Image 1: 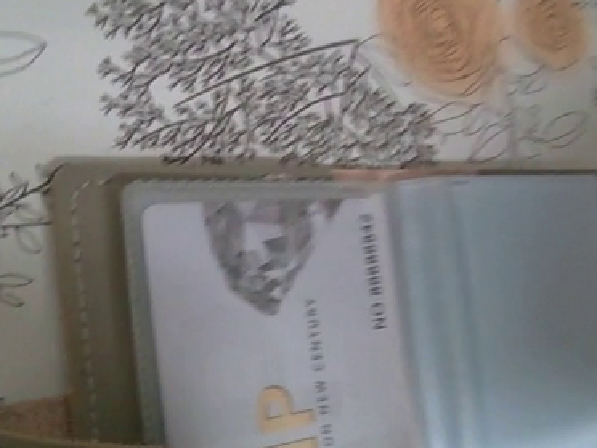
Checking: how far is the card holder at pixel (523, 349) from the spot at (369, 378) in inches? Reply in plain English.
Straight line: 1.9 inches.
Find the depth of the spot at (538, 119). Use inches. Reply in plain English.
7.1 inches from the camera.
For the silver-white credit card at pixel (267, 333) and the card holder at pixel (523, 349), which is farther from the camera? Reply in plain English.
The card holder is further away.
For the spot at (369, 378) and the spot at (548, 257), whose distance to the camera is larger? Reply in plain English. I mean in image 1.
The farther one is the spot at (548, 257).
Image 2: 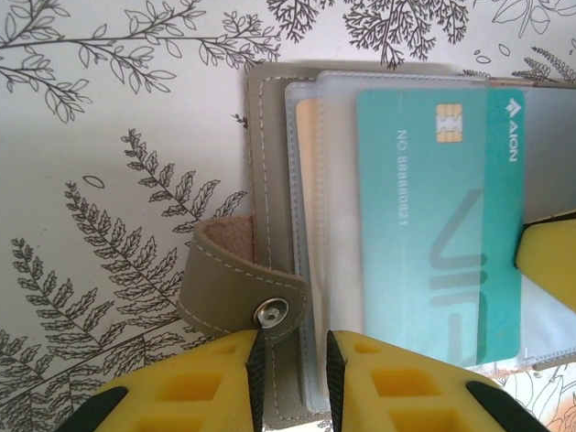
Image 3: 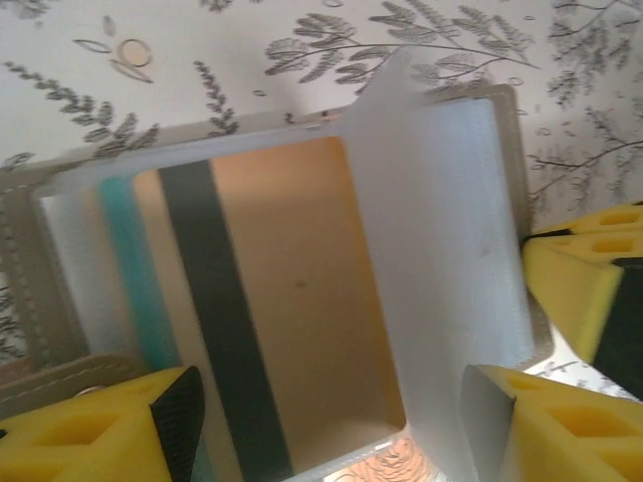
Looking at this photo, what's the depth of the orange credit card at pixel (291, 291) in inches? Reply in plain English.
It's about 4.2 inches away.
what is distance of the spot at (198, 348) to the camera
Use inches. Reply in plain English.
The spot at (198, 348) sits about 3.9 inches away.
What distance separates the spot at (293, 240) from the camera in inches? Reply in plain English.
Maybe 4.3 inches.
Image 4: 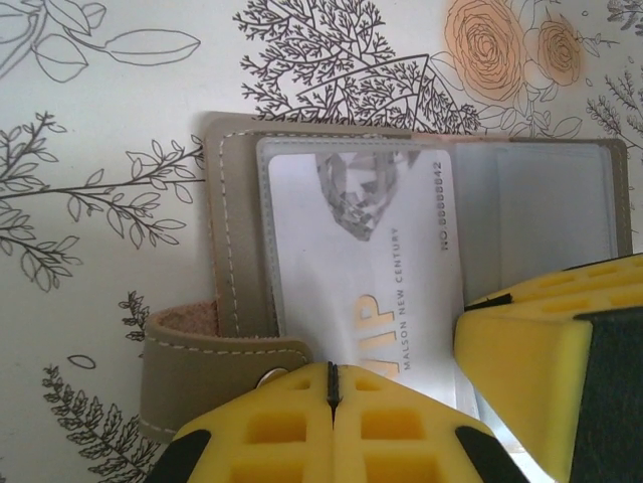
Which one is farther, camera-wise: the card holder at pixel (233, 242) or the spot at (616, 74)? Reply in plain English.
The spot at (616, 74) is more distant.
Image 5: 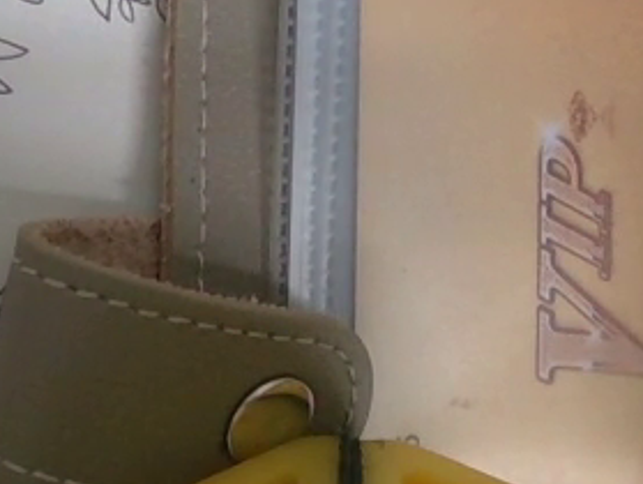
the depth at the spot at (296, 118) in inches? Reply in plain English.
I'd estimate 3.7 inches.
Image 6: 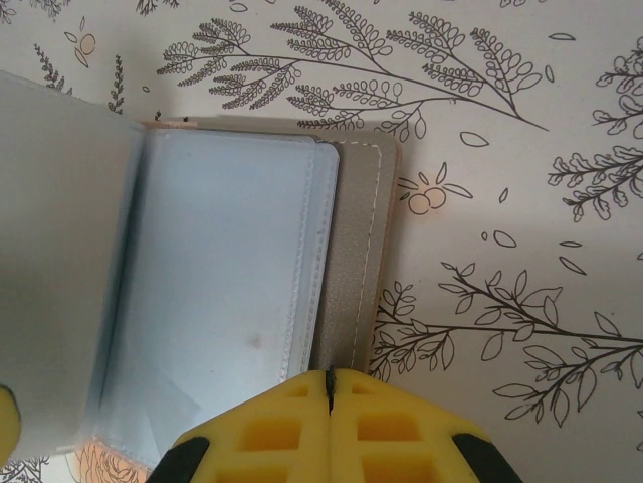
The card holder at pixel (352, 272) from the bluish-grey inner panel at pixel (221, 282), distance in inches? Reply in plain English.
About 1.4 inches, straight-line.
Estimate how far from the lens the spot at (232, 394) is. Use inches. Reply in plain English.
The camera is 4.0 inches from the spot at (232, 394).
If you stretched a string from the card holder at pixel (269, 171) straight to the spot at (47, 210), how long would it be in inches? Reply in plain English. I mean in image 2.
2.3 inches or so.
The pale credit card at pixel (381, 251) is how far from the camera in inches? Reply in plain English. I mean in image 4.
It's roughly 4.1 inches from the lens.
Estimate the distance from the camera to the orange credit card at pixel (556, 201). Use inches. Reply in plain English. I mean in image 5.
It's 4.1 inches away.
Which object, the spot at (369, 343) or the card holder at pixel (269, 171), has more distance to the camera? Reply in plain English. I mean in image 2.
The farther one is the card holder at pixel (269, 171).
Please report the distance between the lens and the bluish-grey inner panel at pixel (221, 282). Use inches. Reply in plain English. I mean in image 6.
Around 4.0 inches.
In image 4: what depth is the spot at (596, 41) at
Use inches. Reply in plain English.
It's roughly 6.6 inches from the lens.
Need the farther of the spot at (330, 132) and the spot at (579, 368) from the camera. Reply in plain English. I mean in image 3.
My answer is the spot at (579, 368).
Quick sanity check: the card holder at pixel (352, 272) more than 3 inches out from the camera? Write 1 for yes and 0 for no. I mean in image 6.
1
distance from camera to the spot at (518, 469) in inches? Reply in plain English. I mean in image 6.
Estimated at 3.3 inches.
